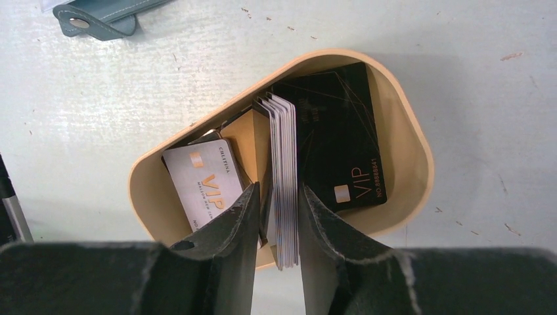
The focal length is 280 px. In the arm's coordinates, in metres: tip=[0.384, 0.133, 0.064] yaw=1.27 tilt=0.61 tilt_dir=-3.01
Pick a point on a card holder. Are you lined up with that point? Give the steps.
Card holder: at (406, 157)
Going straight down, the gripper lands at: (299, 157)
Error right in the picture ≈ 0.065 m
Error up in the picture ≈ 0.014 m
Picture right, in the arm's axes = (cos(yaw), sin(yaw)) = (cos(1.27), sin(1.27)) = (0.296, 0.955)
Picture up, in the arm's axes = (-sin(yaw), cos(yaw)) = (-0.955, 0.296)
Move = error right × picture right + error up × picture up = 0.065 × (0.296, 0.955) + 0.014 × (-0.955, 0.296) = (0.006, 0.066) m
New position = tip + move = (0.384, 0.133) + (0.006, 0.066) = (0.390, 0.199) m
Length of the move = √(0.006² + 0.066²) = 0.066 m
Lined up (within 0.02 m)? 0.066 ≥ 0.02, so no
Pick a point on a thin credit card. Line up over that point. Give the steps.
Thin credit card: at (201, 167)
Going straight down, the gripper lands at: (299, 157)
Error right in the picture ≈ -0.064 m
Error up in the picture ≈ -0.007 m
Picture right, in the arm's axes = (cos(yaw), sin(yaw)) = (cos(1.27), sin(1.27)) = (0.296, 0.955)
Picture up, in the arm's axes = (-sin(yaw), cos(yaw)) = (-0.955, 0.296)
Move = error right × picture right + error up × picture up = -0.064 × (0.296, 0.955) + (-0.007) × (-0.955, 0.296) = (-0.012, -0.063) m
New position = tip + move = (0.384, 0.133) + (-0.012, -0.063) = (0.372, 0.070) m
Length of the move = √((-0.012)² + (-0.063)²) = 0.064 m
Lined up to begin with (within 0.02 m)? 0.064 ≥ 0.02, so no
